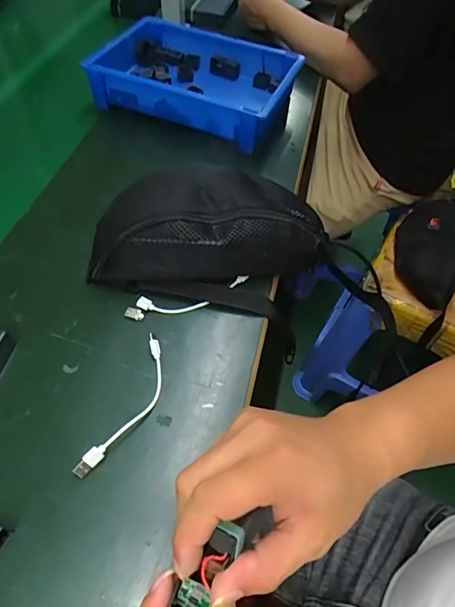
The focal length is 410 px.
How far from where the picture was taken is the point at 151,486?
1.147 ft

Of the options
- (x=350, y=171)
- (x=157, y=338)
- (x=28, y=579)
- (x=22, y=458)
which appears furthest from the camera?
(x=350, y=171)

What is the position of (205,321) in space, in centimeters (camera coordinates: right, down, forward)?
(-2.5, 2.0, 45.2)

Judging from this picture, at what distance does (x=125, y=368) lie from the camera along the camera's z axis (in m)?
0.41

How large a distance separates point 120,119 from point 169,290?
0.36 metres

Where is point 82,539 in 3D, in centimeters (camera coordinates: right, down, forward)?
(-11.5, 18.9, 32.5)

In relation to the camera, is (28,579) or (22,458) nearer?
(28,579)

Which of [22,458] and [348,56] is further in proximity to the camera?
[348,56]

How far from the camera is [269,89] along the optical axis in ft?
2.28

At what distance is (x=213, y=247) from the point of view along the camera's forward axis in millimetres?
433

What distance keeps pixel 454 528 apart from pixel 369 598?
0.12 m

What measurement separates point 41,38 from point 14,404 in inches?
58.89

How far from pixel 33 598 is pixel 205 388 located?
0.21m

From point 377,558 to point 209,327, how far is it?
29.6 centimetres

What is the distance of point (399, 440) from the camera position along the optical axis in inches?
10.74

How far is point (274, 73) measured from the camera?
67.4cm

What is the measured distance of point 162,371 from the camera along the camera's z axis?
1.352 feet

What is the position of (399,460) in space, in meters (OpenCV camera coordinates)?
(0.115, 0.105, 0.274)

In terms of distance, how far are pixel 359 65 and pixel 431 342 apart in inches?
21.22

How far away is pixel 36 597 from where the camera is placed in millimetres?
304

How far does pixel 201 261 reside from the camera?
44.5cm

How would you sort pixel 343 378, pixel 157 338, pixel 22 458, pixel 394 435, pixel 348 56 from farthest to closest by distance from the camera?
1. pixel 343 378
2. pixel 348 56
3. pixel 157 338
4. pixel 22 458
5. pixel 394 435

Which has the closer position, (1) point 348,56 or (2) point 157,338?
(2) point 157,338
